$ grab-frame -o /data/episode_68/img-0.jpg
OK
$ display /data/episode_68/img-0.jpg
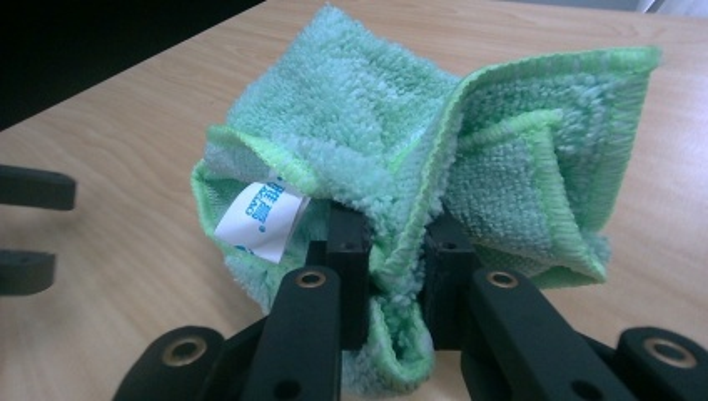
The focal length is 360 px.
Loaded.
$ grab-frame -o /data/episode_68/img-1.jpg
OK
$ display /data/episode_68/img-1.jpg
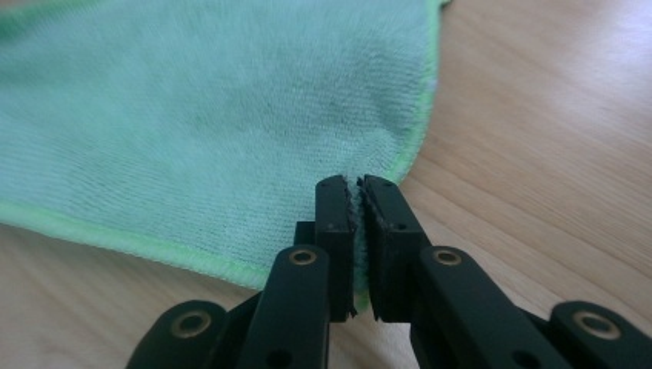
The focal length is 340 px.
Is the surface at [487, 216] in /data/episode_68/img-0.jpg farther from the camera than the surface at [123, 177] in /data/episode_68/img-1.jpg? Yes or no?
no
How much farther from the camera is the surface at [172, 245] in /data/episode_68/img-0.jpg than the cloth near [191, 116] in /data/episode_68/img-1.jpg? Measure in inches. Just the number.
3.2
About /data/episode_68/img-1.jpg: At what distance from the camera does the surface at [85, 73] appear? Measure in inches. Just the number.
6.3
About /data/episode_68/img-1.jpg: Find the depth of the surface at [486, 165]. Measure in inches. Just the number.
5.4
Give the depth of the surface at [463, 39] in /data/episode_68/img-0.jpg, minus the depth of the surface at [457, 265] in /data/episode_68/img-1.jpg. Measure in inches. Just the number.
11.0
